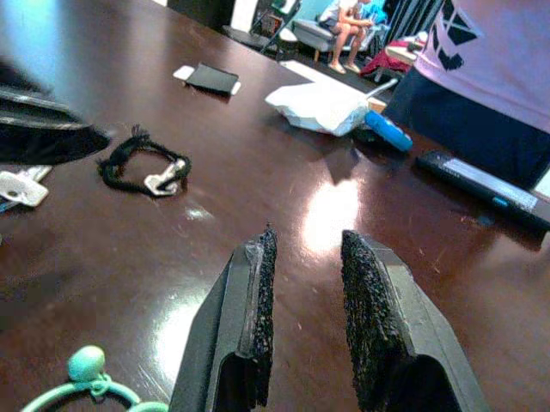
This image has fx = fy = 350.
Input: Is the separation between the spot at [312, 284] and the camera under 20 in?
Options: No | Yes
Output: Yes
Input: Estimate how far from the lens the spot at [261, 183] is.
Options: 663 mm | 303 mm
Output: 303 mm
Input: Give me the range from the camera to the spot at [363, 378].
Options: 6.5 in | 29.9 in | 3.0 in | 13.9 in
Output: 3.0 in
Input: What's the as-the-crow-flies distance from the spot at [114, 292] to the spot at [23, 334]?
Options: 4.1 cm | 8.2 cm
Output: 4.1 cm
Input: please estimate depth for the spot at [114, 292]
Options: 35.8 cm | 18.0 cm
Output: 18.0 cm
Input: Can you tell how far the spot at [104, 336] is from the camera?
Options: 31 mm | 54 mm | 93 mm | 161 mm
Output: 161 mm
